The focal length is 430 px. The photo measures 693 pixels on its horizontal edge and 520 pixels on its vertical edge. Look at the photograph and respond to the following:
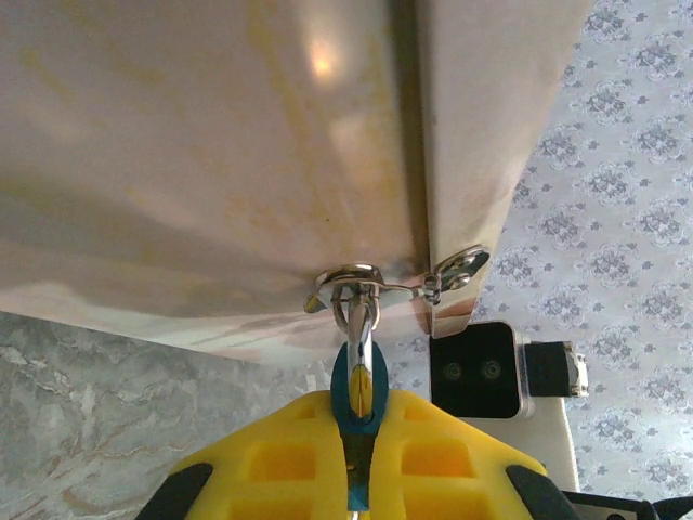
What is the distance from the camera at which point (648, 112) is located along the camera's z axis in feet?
1.94

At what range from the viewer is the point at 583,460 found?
605 millimetres

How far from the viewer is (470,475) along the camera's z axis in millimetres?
61

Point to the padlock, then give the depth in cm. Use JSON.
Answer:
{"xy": [361, 327], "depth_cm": 8.1}

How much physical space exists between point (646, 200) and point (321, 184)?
68.0 centimetres

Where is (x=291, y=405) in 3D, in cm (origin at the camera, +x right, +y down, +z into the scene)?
(-1.2, 2.9, 8.4)

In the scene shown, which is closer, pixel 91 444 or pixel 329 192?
pixel 329 192

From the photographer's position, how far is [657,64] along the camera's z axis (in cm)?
59.0

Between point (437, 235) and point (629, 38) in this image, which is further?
point (629, 38)

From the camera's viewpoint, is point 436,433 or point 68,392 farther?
point 68,392

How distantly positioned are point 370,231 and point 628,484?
0.72 meters

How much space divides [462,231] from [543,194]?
60.7 centimetres

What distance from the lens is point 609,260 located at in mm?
601

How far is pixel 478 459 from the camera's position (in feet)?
0.21

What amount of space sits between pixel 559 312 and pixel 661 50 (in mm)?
393

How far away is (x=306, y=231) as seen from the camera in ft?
0.24

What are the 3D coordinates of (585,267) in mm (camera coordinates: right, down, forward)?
(336, 9, 607)

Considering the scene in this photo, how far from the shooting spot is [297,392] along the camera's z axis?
0.34 m
